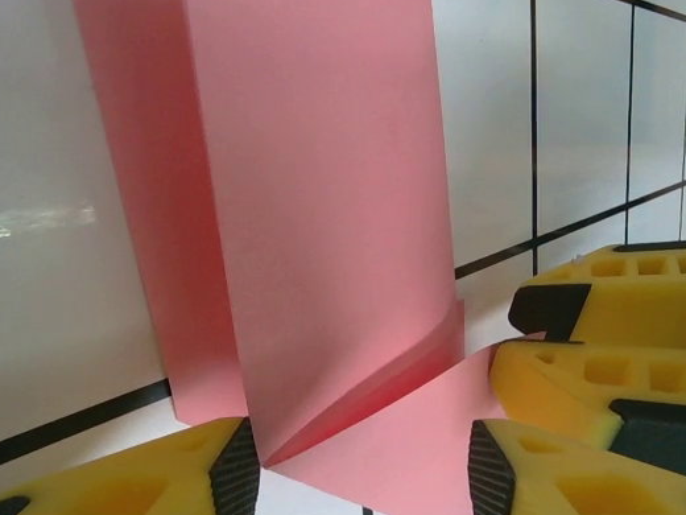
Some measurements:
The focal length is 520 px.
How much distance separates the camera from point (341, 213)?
128 mm.
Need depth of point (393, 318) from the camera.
145 mm.
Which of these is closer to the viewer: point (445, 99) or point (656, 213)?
Point (445, 99).
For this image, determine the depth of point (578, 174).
223 mm.
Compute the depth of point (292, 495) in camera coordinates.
131 mm.
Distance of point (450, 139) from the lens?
159 mm.
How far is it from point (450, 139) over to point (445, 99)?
12 mm.
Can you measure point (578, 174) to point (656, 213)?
115 mm.
